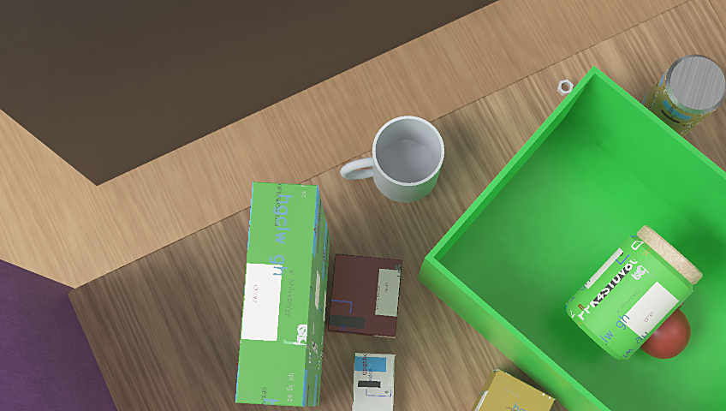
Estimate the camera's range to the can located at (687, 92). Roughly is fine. 108 cm
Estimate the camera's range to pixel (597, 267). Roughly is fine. 117 cm
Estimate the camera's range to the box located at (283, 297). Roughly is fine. 88 cm
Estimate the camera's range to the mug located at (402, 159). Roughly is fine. 119 cm
